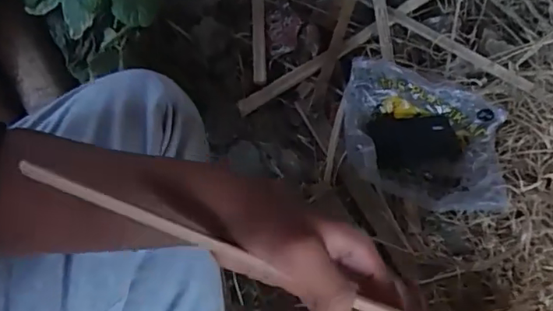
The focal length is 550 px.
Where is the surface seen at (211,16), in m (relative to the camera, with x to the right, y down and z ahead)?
(-0.119, -0.255, 1.001)

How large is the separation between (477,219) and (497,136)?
171 mm

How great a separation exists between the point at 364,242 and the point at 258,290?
45.9 centimetres

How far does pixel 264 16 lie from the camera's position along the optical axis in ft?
3.316

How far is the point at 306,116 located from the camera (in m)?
0.942

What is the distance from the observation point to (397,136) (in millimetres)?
899

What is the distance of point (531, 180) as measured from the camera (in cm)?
85.8

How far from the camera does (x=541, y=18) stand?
1116 mm

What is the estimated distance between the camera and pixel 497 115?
36.42 inches

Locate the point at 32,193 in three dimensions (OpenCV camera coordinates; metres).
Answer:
(-0.181, 0.029, 0.404)

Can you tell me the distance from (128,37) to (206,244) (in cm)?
53.5

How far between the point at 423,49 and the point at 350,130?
29.8 centimetres

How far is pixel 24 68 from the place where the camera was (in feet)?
2.568

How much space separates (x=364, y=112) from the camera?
35.11 inches

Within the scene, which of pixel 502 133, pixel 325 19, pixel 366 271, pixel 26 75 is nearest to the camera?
pixel 366 271

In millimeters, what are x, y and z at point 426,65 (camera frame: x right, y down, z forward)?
(276, -166, 1006)

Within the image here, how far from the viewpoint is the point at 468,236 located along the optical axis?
2.649ft

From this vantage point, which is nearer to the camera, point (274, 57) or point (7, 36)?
point (7, 36)

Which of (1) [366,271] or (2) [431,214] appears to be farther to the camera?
(2) [431,214]

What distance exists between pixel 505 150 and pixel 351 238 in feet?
2.178

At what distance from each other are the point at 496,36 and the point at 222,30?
520 millimetres

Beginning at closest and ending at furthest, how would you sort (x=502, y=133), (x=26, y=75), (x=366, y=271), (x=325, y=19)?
(x=366, y=271)
(x=26, y=75)
(x=502, y=133)
(x=325, y=19)
